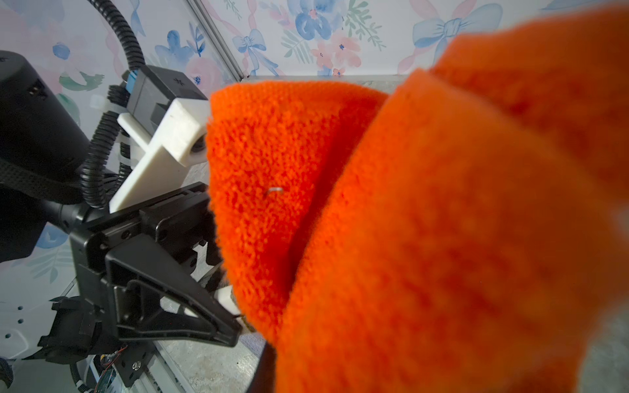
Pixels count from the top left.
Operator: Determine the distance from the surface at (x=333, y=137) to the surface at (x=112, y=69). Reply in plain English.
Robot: Roughly 79.0 cm in a straight line.
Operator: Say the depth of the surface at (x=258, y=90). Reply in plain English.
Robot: The camera is 6.0 cm from the surface at (x=258, y=90).
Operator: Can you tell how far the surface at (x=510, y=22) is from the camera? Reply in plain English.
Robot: Roughly 38.7 cm.
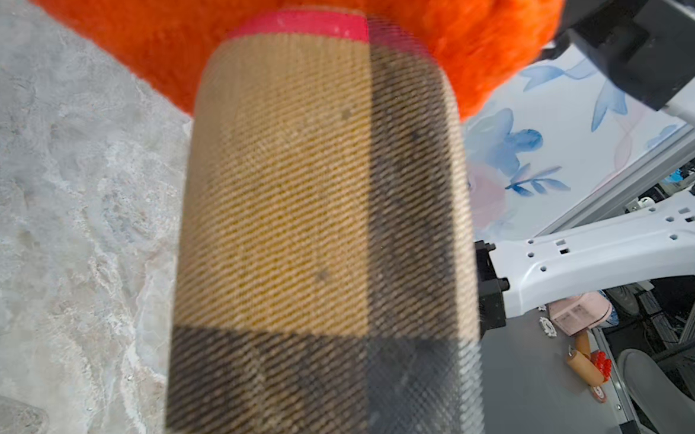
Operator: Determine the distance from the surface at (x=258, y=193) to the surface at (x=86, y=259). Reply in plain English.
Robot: Roughly 34.1 cm in a straight line.
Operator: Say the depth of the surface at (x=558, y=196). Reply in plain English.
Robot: The camera is 73.0 cm from the surface at (x=558, y=196).
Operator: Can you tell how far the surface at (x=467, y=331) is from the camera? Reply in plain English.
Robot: Roughly 7.1 cm.
